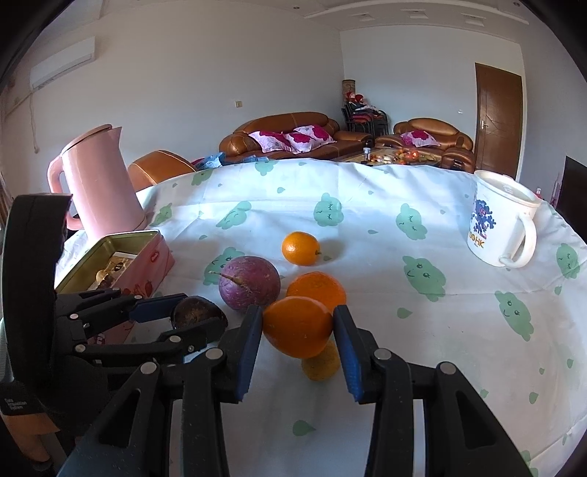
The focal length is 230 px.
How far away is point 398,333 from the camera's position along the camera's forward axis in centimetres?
15.6

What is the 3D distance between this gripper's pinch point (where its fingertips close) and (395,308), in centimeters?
9.7

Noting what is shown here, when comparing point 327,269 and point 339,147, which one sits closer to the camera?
point 327,269

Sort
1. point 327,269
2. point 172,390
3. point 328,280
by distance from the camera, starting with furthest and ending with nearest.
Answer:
point 327,269 → point 328,280 → point 172,390

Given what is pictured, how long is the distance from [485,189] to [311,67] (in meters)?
4.06

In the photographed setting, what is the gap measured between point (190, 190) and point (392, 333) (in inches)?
16.06

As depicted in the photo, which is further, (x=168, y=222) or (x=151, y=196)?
(x=151, y=196)

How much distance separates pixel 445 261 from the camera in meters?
0.22

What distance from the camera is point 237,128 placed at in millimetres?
2479

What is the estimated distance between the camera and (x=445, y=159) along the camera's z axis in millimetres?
2281

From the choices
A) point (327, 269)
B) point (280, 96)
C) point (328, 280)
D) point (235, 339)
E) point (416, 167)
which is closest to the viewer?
point (235, 339)

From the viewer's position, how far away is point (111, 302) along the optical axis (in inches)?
4.87

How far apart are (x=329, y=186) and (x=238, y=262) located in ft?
0.70

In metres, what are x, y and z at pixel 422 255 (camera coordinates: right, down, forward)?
(0.143, 0.004, 0.228)

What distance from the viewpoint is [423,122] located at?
107.42 inches

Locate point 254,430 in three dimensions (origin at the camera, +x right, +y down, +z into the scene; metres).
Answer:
(-0.026, 0.113, 0.108)

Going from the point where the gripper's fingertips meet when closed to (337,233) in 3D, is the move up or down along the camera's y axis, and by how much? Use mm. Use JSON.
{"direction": "up", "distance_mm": 60}

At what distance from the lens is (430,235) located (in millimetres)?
263

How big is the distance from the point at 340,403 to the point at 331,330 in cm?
5.8

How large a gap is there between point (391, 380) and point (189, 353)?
0.12 meters

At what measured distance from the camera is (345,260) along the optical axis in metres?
0.24

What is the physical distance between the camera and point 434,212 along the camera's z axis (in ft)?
0.92

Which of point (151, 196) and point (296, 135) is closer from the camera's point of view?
point (151, 196)

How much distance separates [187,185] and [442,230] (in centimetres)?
45.3

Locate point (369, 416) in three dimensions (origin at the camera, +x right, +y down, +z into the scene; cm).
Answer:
(4.6, 10.4, 10.9)

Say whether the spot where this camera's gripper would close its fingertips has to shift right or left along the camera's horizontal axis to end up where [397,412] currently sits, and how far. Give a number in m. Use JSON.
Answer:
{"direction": "right", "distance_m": 0.028}

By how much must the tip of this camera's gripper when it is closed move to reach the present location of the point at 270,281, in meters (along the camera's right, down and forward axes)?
(-0.021, -0.014, 0.045)
